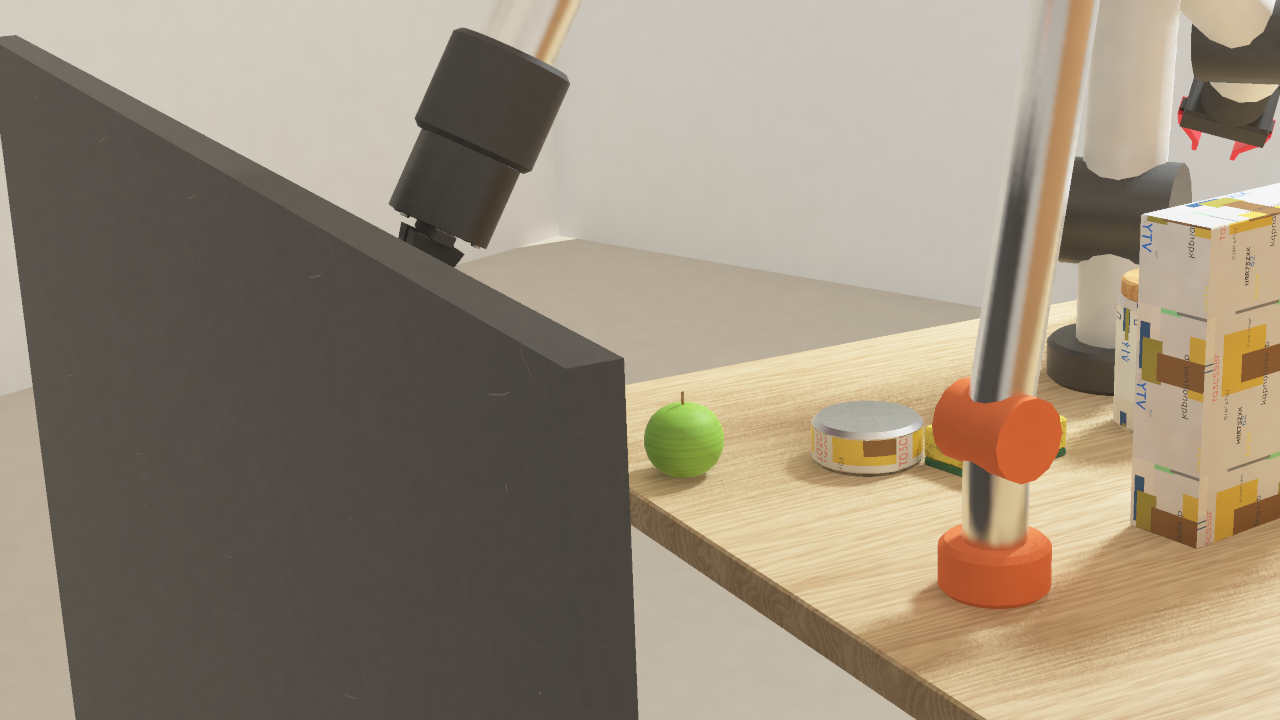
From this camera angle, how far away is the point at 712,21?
5.85m

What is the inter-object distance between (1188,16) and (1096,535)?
0.55 meters

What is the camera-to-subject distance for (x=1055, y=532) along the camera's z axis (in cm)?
139.5

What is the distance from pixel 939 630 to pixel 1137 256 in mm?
527

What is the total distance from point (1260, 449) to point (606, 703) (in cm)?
83.9

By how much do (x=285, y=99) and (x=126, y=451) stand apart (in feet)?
14.48

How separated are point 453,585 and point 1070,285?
15.402 feet

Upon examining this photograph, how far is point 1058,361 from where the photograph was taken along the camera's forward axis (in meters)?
1.70

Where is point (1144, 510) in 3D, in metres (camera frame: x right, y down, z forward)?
(0.346, 0.103, 1.388)

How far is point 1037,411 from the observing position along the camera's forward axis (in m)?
1.25

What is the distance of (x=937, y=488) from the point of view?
1.49 meters

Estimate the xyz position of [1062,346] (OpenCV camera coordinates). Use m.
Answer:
(0.355, -0.011, 1.698)

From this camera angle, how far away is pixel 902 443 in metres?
1.51

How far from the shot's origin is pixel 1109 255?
1665 mm

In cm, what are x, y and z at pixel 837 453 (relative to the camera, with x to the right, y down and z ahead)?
(14.8, 7.0, 151.3)

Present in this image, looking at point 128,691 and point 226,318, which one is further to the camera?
point 128,691

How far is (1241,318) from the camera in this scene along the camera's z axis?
52.40 inches

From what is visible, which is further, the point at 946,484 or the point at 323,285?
the point at 946,484

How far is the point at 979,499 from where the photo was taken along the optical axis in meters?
1.27

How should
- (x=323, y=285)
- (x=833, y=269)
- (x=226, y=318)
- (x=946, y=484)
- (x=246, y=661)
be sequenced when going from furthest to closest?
1. (x=833, y=269)
2. (x=946, y=484)
3. (x=246, y=661)
4. (x=226, y=318)
5. (x=323, y=285)

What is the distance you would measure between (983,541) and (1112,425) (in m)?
0.37

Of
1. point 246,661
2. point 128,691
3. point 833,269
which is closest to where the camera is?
point 246,661

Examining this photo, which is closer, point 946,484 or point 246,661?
point 246,661
